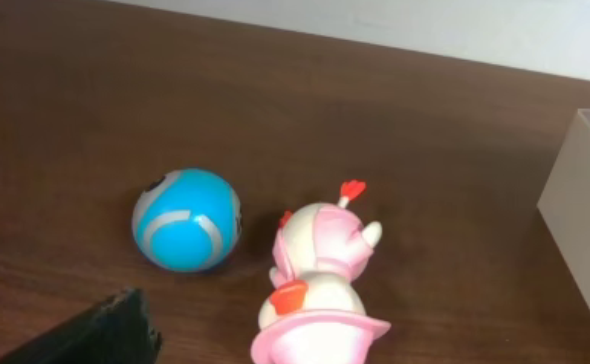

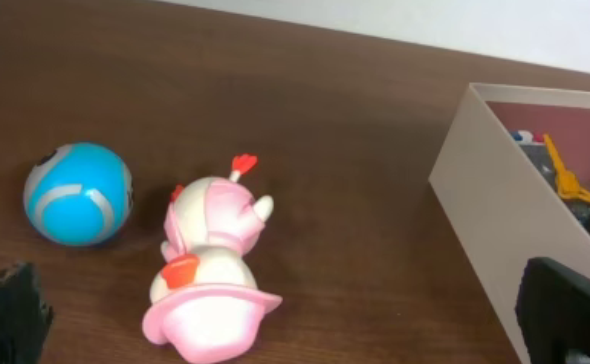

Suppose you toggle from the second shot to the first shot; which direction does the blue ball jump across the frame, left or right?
Right
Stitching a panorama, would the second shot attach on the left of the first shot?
No
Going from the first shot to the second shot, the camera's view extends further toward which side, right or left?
Right
